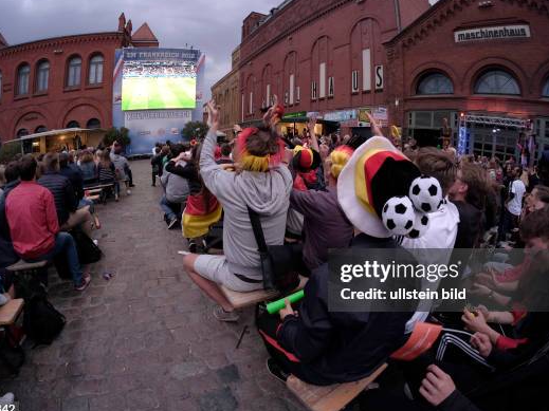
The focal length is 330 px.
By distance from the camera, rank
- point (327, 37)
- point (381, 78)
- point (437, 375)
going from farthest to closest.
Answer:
point (327, 37)
point (381, 78)
point (437, 375)

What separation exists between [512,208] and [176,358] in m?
8.17

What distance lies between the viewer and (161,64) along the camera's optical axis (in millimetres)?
29299

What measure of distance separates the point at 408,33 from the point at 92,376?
24101 mm

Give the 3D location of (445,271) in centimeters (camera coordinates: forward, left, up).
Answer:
(259, -135, -52)

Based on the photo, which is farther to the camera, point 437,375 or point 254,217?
point 254,217

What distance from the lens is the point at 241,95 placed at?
1899 inches

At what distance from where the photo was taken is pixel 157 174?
40.3 feet

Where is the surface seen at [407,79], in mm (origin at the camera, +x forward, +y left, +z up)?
(21326, -8624, 8152)

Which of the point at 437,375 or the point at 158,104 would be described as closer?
the point at 437,375

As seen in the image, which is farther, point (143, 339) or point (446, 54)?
point (446, 54)

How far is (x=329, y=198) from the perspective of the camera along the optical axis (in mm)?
2748

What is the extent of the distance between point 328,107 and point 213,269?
2800cm

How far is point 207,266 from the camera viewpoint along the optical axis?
122 inches

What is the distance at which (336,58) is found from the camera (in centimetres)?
2784

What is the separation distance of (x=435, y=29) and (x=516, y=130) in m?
7.74

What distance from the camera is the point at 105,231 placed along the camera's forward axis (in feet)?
21.5

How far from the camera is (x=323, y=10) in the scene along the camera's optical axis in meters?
29.0

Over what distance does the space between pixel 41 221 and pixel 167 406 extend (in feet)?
8.72

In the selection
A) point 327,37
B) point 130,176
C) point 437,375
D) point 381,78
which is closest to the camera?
point 437,375

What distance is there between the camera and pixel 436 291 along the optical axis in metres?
2.56

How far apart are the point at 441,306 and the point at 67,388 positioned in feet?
10.7

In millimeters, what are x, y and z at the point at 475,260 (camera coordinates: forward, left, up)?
(3575, -2185, -599)
